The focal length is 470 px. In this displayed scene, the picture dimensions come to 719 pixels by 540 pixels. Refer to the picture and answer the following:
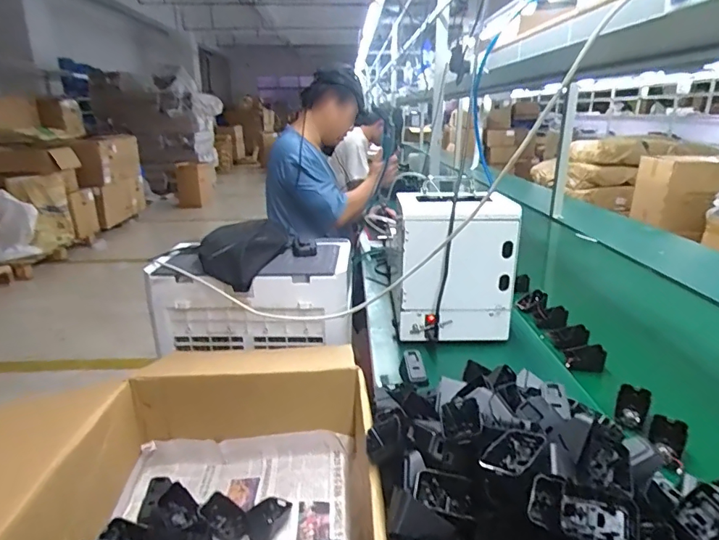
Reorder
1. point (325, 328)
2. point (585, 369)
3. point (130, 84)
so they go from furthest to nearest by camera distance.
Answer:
1. point (130, 84)
2. point (325, 328)
3. point (585, 369)

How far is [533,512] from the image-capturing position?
1.551 ft

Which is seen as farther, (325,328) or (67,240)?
(67,240)

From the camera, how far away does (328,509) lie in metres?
0.710

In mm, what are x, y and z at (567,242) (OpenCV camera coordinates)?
(919, -120, 2094)

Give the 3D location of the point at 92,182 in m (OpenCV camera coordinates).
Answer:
(-1.231, -0.403, 2.187)

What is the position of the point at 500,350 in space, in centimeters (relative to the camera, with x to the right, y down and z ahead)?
(28.7, 16.3, 96.5)

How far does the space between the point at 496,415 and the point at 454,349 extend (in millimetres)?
379

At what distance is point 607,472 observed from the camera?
20.22 inches

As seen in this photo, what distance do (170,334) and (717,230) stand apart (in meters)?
2.611

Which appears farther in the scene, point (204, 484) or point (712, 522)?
point (204, 484)

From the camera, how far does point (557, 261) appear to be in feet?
6.980

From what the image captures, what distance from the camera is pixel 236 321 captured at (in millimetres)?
997

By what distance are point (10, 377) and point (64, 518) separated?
1.467 meters

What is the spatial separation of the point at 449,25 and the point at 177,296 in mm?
1532

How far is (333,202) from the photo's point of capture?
1596mm

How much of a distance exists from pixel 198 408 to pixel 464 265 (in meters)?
0.535

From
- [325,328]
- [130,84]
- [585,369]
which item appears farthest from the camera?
[130,84]

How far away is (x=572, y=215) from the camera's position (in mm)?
2105

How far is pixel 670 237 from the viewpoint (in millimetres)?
1777

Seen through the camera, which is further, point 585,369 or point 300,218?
point 300,218

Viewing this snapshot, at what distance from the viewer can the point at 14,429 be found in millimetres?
604

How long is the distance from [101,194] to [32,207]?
406 mm
